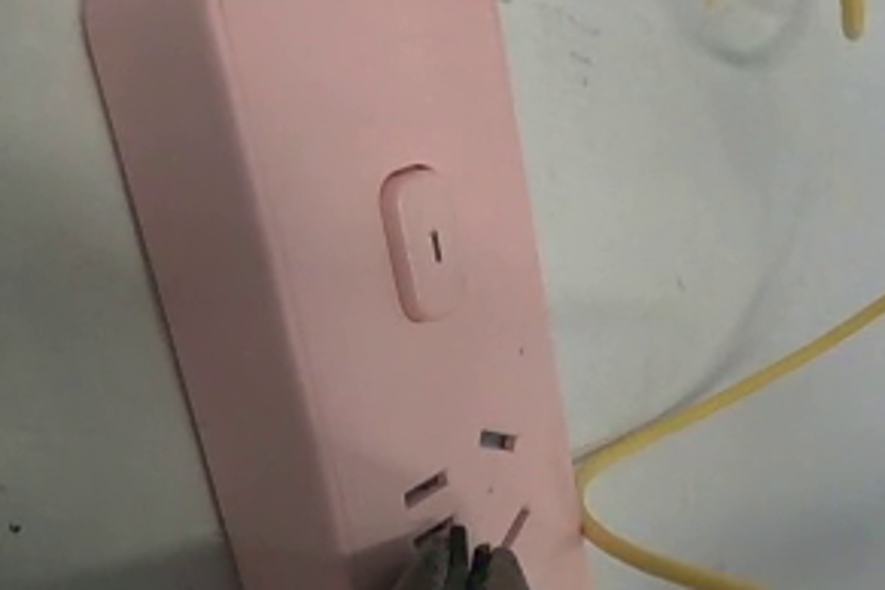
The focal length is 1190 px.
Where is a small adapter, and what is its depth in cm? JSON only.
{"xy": [302, 77], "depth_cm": 12.4}
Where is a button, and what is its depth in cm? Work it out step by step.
Position in the image: (418, 214)
Endpoints: (409, 168), (439, 317)
Size in the image = √((439 − 409)² + (317 − 168)²) = 152 px
True size ≈ 1.8 cm
Depth = focal length × true size ÷ size in the image = 1190 × 1.8 ÷ 152 = 14.1 cm
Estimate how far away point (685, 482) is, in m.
0.249
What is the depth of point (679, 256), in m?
0.235
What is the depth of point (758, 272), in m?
0.261
